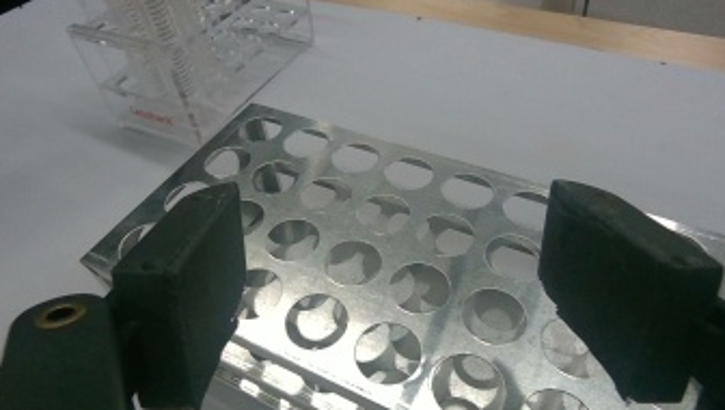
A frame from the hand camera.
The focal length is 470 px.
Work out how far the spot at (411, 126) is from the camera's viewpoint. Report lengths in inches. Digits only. 12.6
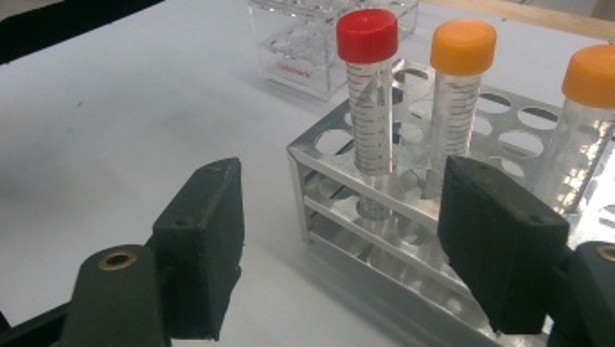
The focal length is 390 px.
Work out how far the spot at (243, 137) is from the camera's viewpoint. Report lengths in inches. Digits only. 12.4
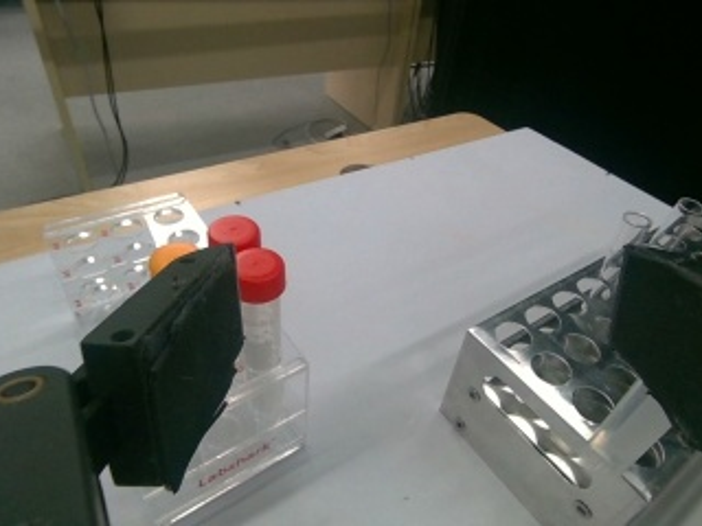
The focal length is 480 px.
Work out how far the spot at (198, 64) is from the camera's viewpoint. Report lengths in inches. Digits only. 57.6
